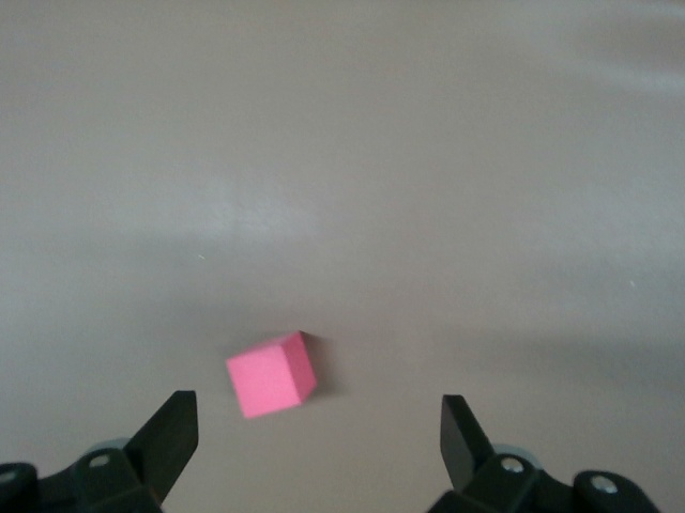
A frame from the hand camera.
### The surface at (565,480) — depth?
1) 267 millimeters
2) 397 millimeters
2) 397 millimeters

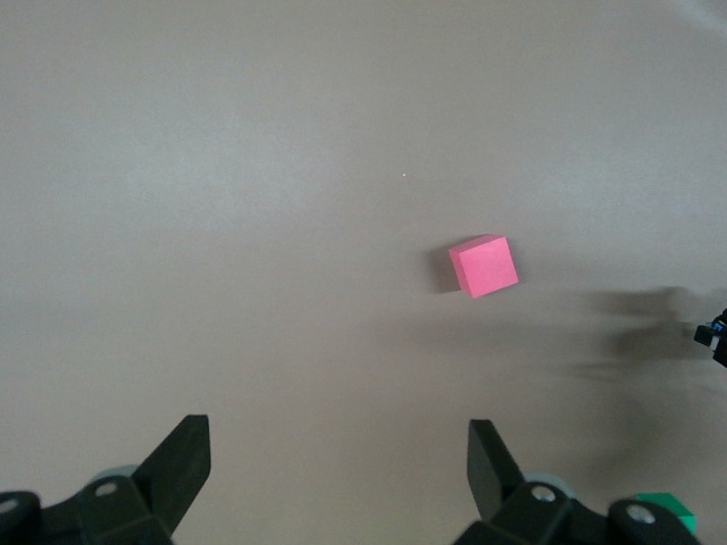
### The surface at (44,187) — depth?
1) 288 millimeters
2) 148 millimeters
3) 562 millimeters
3) 562 millimeters

